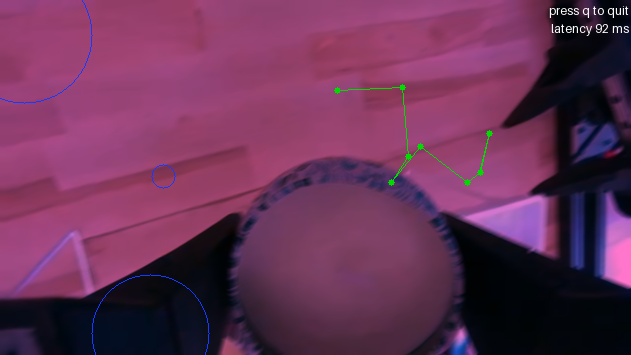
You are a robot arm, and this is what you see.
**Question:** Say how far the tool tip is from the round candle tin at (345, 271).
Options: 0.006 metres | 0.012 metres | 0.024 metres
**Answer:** 0.024 metres

